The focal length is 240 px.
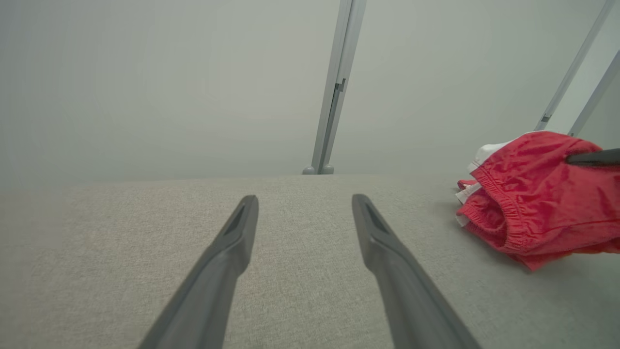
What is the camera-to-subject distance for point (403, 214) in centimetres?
32.6

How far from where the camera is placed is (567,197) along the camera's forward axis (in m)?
0.236

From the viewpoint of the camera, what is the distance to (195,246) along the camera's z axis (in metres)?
0.225

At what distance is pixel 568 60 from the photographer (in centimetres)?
83.0

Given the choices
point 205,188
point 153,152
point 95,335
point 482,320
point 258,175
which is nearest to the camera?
point 95,335

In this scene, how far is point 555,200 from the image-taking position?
243mm

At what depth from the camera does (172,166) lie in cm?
57.7

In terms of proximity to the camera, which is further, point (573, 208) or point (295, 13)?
point (295, 13)

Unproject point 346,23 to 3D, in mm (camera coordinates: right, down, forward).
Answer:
(90, -356, 575)

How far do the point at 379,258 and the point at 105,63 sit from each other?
0.590 meters

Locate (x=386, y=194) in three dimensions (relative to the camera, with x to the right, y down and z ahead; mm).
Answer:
(122, 39, 377)

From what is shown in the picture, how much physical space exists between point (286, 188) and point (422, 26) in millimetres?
615

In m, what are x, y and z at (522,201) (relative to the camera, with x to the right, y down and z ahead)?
(0.242, 0.037, 0.263)

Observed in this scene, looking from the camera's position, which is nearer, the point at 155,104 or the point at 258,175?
the point at 155,104

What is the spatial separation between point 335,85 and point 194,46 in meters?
0.349

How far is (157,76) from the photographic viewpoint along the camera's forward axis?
1.567 feet

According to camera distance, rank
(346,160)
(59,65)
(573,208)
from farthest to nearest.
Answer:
(346,160) > (59,65) > (573,208)

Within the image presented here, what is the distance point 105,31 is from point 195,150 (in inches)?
11.04

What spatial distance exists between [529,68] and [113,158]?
1278 mm

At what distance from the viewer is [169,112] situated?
1.699ft

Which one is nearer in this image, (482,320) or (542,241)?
(482,320)

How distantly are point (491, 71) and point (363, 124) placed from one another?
473mm

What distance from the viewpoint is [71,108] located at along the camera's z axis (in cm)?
44.8
